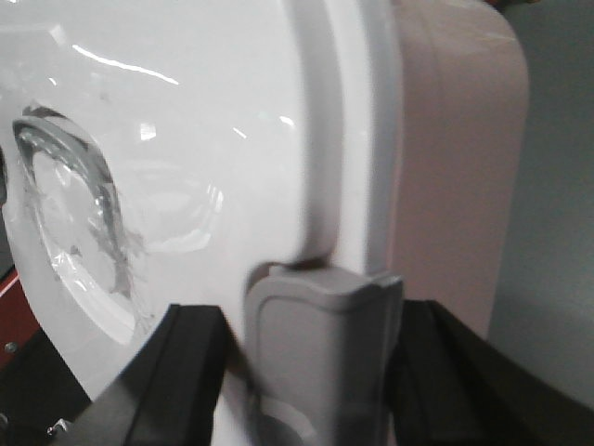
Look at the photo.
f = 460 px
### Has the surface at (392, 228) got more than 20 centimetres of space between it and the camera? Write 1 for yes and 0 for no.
0

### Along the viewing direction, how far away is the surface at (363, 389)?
Estimated at 9.3 centimetres.

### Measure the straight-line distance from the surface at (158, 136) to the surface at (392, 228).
They're about 6.5 centimetres apart.

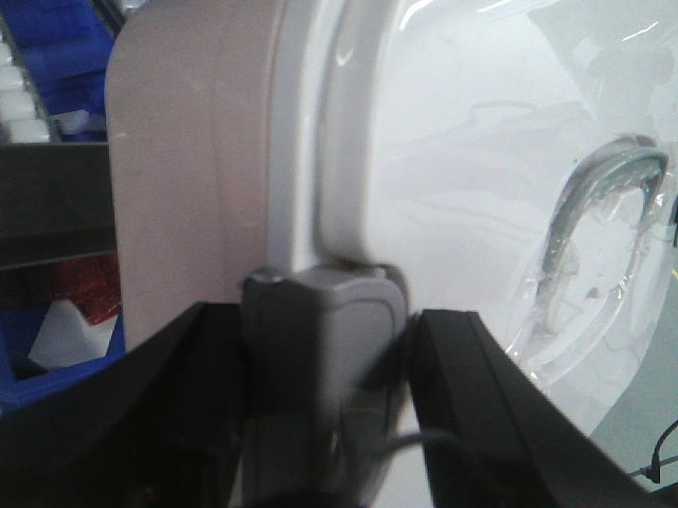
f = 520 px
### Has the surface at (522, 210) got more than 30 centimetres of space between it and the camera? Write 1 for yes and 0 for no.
0

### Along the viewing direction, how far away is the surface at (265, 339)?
Estimated at 9.5 centimetres.

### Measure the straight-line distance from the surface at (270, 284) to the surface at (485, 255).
They're about 7.0 centimetres apart.

